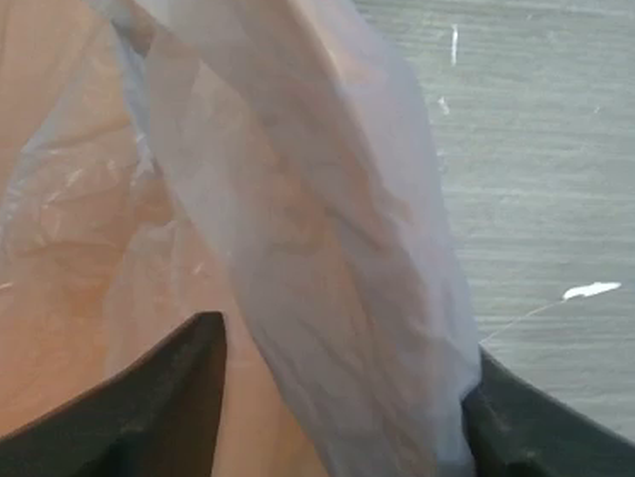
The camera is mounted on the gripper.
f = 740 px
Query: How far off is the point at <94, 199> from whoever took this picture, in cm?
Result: 30.0
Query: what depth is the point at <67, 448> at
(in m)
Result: 0.082
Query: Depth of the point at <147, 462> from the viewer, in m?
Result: 0.089
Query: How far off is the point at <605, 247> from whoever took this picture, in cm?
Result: 36.8
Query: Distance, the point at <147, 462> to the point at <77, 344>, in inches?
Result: 9.8
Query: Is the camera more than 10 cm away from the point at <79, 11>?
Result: yes
